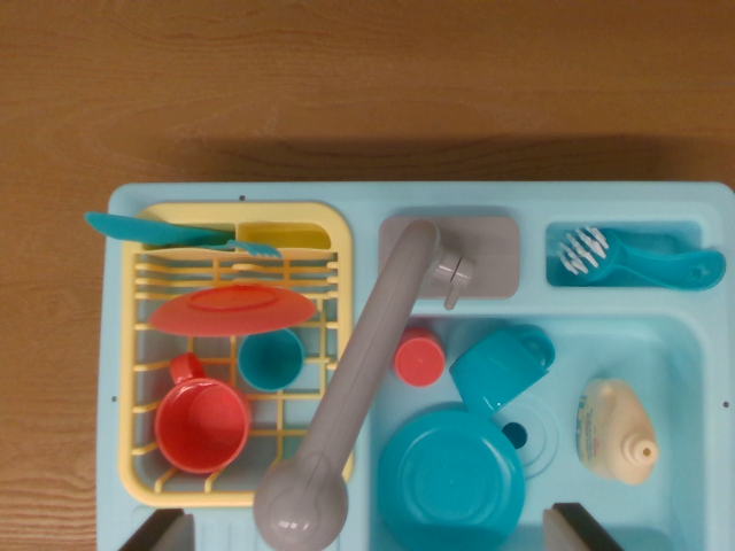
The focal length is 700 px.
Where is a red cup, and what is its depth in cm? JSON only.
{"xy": [202, 418], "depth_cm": 47.0}
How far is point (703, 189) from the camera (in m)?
0.423
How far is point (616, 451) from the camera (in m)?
0.395
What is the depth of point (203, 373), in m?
0.462
